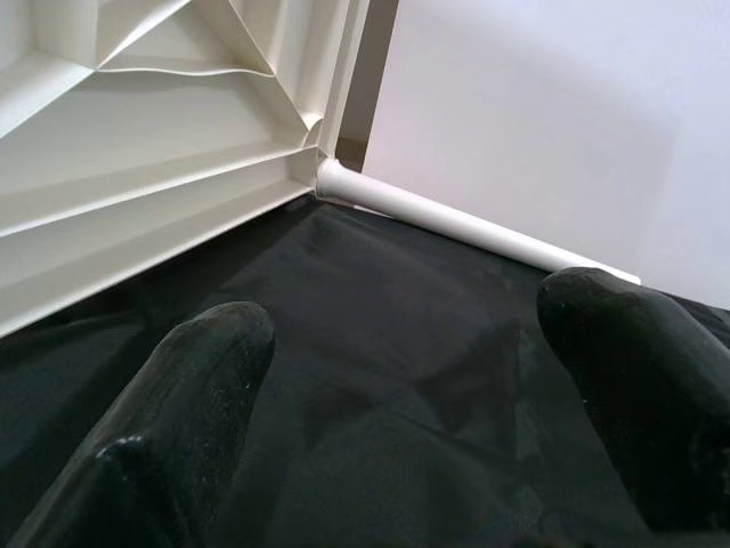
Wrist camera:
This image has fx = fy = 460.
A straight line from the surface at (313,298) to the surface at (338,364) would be 3.0 inches long.
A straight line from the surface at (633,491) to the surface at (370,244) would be 17.0 inches long.
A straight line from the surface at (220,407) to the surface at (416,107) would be 20.5 inches long.
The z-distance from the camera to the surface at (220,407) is 2.9 inches.
